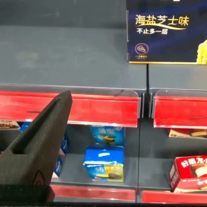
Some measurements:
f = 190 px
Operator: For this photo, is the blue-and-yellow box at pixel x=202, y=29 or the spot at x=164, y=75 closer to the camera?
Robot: blue-and-yellow box at pixel x=202, y=29
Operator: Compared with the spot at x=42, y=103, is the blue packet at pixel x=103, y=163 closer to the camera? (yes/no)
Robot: no
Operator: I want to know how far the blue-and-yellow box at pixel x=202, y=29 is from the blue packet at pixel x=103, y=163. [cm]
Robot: 36.6
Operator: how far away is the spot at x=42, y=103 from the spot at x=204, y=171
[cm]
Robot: 40.8
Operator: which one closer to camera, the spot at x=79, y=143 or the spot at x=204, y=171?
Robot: spot at x=204, y=171
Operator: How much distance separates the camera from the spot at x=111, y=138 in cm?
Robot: 57.1
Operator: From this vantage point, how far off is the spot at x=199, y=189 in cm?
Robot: 47.9
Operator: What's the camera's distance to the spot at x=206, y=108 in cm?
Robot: 21.4
